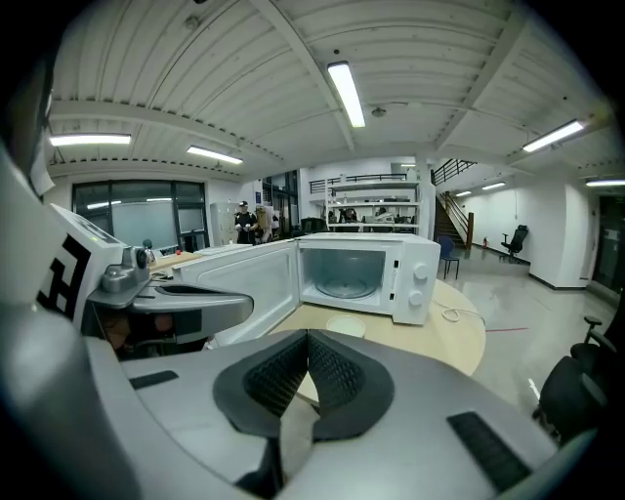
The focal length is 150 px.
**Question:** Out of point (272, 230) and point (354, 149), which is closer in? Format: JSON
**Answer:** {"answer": "point (354, 149)"}

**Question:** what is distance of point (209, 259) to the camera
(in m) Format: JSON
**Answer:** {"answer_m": 0.26}

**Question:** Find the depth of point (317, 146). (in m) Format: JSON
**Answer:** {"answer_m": 3.10}

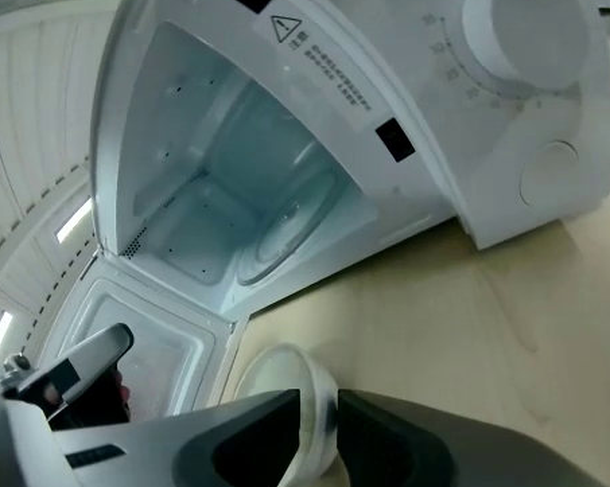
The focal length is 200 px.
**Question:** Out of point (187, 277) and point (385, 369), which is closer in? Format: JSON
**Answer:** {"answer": "point (385, 369)"}

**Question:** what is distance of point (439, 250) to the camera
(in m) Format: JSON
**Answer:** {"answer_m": 0.14}

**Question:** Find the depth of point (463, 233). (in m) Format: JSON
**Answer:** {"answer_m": 0.13}

